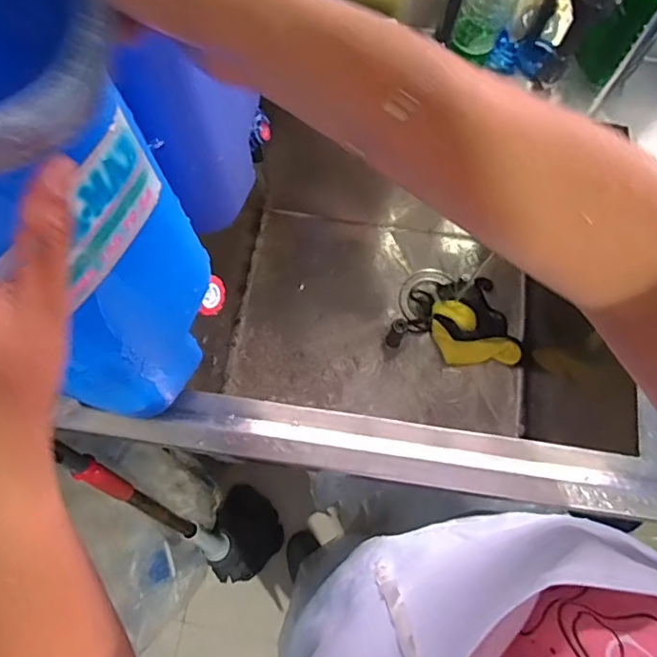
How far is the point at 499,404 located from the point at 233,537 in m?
0.731

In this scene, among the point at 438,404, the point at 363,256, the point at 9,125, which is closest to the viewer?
the point at 9,125

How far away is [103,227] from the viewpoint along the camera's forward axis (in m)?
0.296

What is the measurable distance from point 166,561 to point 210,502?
0.162m

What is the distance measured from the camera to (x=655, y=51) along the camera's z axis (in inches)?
28.21

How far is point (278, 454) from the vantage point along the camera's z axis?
1.811 feet

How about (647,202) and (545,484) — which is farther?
(545,484)

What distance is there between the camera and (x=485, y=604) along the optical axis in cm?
29.1

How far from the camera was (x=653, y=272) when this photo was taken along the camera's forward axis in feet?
0.824

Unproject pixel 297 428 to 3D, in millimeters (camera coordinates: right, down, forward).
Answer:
(-33, 106, 570)

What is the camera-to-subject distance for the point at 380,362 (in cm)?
95.6

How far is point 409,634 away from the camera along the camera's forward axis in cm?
29.3

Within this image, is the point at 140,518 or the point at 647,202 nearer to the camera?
the point at 647,202

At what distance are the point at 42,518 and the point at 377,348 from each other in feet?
2.513

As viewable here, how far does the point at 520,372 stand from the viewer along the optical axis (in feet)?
3.049

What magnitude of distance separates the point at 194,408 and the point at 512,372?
58.3cm

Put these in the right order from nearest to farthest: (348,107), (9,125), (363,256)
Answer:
(9,125), (348,107), (363,256)

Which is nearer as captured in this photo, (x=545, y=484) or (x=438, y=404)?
(x=545, y=484)

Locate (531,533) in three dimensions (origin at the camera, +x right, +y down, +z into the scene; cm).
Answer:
(12.8, 12.9, 34.1)

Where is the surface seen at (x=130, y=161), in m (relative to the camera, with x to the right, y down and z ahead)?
(-0.110, -0.093, 0.295)

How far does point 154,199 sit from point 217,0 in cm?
16.6

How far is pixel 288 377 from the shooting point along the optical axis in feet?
3.070

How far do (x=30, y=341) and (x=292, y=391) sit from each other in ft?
2.448
